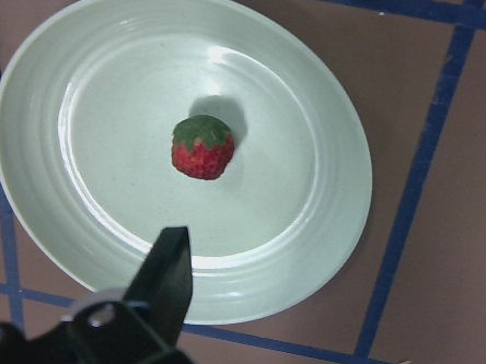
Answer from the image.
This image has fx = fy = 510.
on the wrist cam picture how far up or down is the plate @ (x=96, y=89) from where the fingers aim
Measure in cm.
Up by 3 cm
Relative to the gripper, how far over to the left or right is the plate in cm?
Left by 12 cm
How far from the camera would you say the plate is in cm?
27 cm
